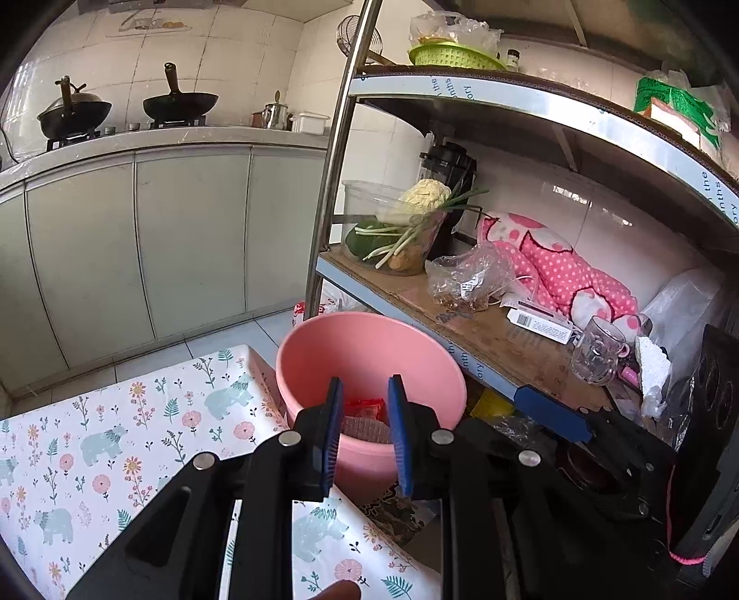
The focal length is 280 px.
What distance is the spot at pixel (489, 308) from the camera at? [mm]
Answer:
506 millimetres.
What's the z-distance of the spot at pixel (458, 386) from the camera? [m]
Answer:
0.327 metres.
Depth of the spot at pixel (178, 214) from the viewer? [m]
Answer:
0.705 metres.
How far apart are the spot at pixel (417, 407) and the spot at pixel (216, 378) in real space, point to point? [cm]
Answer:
27.8 centimetres.
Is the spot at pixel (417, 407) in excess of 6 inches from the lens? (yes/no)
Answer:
No.
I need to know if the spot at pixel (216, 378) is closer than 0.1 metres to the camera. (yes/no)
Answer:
No.
